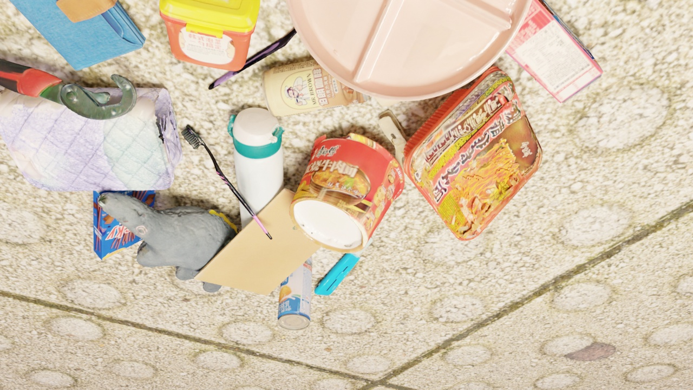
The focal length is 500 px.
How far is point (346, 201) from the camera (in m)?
0.601
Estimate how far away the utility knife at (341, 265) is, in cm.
89.8
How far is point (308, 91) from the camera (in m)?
0.547
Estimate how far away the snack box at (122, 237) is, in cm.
73.4
